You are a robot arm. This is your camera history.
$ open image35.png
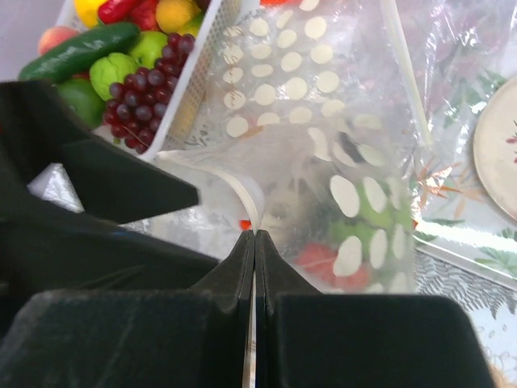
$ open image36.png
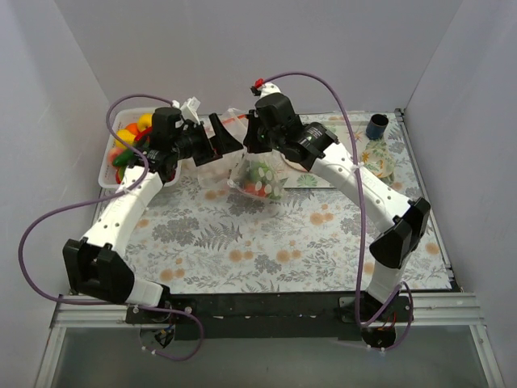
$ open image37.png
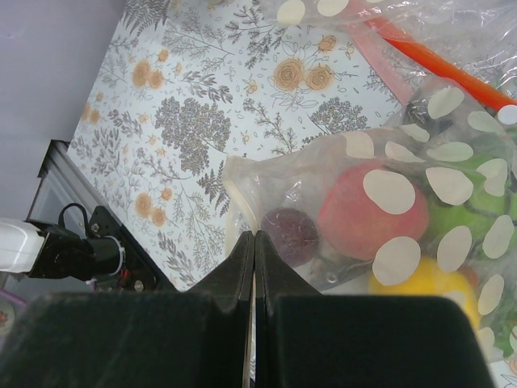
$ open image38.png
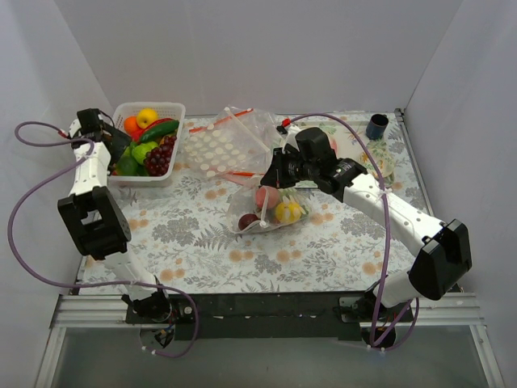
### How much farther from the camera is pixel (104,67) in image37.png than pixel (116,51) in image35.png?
15.2 centimetres

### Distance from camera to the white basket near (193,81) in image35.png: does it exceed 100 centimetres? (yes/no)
No

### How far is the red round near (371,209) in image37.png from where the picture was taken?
19.3 centimetres

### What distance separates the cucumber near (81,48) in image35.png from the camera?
41.0 centimetres

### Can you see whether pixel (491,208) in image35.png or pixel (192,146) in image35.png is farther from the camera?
Pixel (192,146) in image35.png

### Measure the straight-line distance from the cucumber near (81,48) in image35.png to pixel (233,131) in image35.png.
22.5 centimetres

